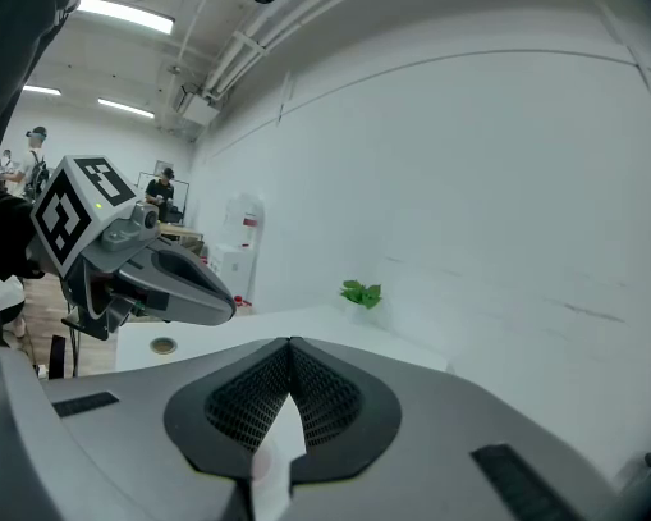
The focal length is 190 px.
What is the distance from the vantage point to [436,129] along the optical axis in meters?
0.72

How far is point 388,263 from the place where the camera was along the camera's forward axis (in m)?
0.88

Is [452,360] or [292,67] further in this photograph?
[292,67]

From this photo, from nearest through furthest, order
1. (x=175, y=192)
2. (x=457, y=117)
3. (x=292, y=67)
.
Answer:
(x=457, y=117) < (x=292, y=67) < (x=175, y=192)

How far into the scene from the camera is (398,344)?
2.420 ft

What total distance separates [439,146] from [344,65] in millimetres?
1029

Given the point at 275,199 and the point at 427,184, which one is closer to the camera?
the point at 427,184

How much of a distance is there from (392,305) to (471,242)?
0.41 meters

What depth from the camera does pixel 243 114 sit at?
200.0 centimetres

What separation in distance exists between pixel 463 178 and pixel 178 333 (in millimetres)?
1127

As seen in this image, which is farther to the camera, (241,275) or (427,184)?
(241,275)

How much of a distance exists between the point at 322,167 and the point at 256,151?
1.01 m

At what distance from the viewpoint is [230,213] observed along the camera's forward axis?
141.0cm

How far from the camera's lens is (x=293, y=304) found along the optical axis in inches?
49.23

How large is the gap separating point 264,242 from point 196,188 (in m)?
2.83

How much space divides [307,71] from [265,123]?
0.66 metres

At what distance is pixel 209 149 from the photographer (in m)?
2.81

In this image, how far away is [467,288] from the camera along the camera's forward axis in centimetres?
67.2

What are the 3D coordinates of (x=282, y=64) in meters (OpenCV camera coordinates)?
(-0.426, -2.253, 1.554)

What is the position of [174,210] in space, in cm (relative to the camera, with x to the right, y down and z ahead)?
(-314.8, -101.0, 323.0)

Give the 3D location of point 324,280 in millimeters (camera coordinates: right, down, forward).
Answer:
(-6, 117, 1106)

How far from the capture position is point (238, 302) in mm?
1362

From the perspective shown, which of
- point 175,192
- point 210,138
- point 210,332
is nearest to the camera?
point 210,332
